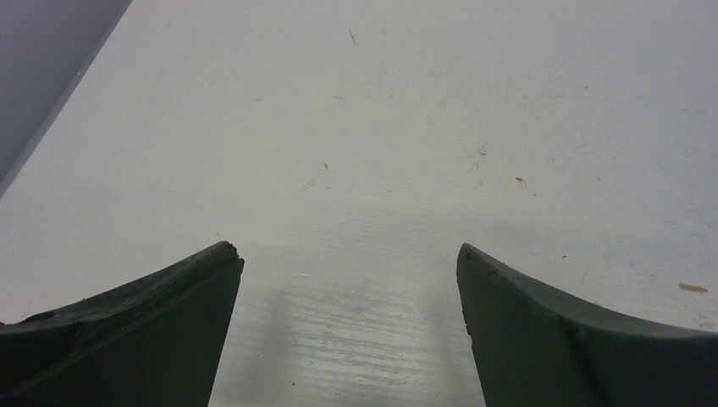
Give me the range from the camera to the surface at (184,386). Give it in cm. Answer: 10.1 cm
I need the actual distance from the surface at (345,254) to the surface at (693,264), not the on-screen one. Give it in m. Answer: 0.182 m
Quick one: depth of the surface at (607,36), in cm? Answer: 26.9 cm
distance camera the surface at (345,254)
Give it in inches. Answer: 7.8 in
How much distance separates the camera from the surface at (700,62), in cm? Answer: 25.3 cm
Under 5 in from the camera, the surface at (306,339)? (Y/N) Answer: N
